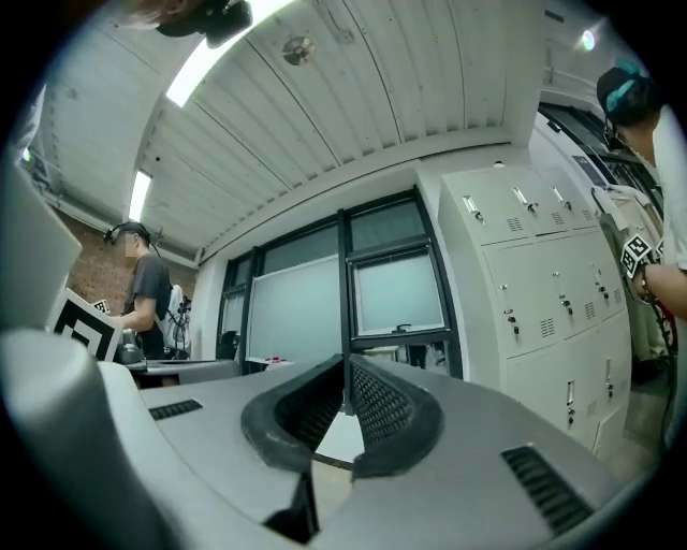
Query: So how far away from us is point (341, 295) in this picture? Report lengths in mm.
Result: Approx. 1541 millimeters.
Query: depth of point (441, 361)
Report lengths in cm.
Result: Approx. 115.0 centimeters.
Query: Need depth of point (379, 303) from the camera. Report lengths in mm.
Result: Approx. 1484 millimeters.
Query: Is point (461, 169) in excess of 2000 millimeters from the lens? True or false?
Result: False.
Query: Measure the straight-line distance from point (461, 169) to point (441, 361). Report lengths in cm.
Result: Approx. 173.0 centimeters.
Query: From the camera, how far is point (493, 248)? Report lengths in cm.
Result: Approx. 51.9 centimeters.
